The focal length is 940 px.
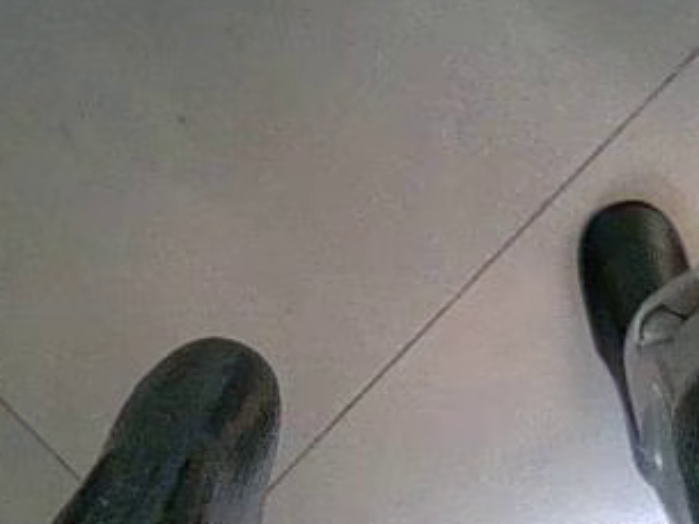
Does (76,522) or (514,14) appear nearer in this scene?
(76,522)

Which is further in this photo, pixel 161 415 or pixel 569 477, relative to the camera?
pixel 569 477

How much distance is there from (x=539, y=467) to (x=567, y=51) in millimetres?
274

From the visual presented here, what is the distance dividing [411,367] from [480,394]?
0.164 feet

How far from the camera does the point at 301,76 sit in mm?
636

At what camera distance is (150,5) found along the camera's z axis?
0.65 m

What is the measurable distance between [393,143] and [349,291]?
10.3 cm

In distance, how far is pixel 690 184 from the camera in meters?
0.59

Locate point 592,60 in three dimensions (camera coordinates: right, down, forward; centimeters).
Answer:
(15.5, -12.8, 59.8)

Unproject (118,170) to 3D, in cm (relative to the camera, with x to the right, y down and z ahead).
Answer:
(-15.9, -6.2, 66.5)

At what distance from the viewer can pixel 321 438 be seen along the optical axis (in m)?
0.65

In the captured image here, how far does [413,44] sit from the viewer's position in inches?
24.37

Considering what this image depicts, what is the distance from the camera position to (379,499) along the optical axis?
638 millimetres

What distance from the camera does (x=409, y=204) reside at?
625 millimetres

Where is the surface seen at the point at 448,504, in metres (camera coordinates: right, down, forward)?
(0.068, 0.167, 0.630)

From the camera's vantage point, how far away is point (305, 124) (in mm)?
632

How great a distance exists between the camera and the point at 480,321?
2.026ft

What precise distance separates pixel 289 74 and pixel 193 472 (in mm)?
582

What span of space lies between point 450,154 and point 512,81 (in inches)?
2.40

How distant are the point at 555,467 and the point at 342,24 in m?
0.33
